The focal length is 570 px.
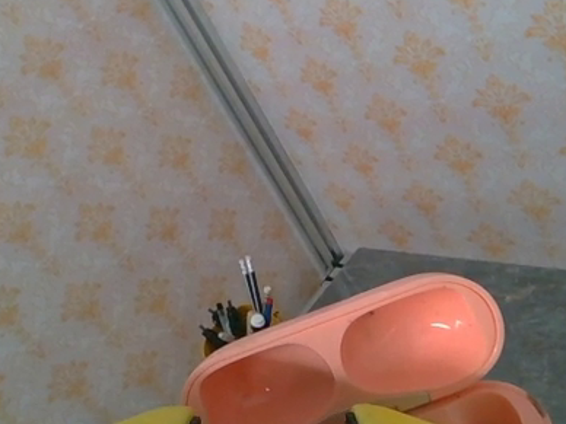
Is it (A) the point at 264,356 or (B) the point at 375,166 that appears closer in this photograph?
(A) the point at 264,356

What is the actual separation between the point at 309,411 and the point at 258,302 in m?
0.55

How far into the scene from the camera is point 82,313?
67.4cm

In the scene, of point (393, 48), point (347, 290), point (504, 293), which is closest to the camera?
point (393, 48)

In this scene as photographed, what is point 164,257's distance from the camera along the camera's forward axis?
2.444ft

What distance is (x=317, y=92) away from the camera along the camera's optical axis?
712 millimetres

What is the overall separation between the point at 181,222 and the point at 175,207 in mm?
21

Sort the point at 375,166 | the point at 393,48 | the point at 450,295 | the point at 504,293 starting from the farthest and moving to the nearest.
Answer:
the point at 375,166, the point at 504,293, the point at 393,48, the point at 450,295

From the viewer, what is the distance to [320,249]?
0.91 metres

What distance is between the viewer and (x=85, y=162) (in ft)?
2.20

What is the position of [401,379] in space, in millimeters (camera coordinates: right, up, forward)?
(22, -31, 106)

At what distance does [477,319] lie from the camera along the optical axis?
4.02 inches

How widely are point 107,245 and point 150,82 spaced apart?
0.701 ft

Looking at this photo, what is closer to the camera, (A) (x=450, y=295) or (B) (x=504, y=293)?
(A) (x=450, y=295)

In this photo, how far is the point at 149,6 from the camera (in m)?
0.72

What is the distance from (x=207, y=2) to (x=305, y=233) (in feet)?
1.21

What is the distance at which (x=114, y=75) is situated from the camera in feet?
2.27

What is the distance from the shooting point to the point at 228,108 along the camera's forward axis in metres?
0.79

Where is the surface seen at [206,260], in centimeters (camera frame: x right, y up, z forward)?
(-10.6, -6.7, 78.9)

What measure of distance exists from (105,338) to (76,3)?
1.316 ft

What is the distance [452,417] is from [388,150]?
61.6 centimetres

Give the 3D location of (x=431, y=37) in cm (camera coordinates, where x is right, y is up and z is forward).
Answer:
(14.4, 17.1, 56.0)

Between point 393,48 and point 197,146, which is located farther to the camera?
point 197,146
